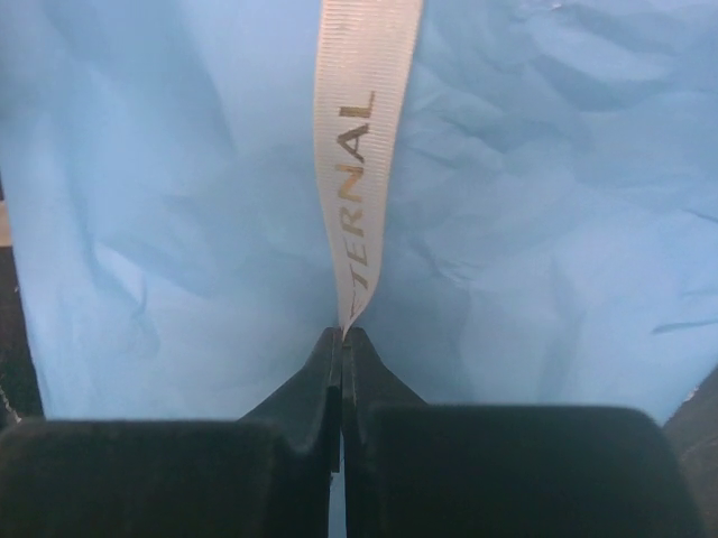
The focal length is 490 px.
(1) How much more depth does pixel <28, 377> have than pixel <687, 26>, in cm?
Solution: 10.0 cm.
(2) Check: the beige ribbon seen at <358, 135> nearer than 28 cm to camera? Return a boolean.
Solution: True
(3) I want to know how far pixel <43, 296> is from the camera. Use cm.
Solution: 16.8 cm.
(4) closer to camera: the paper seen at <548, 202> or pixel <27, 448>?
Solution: Pixel <27, 448>.
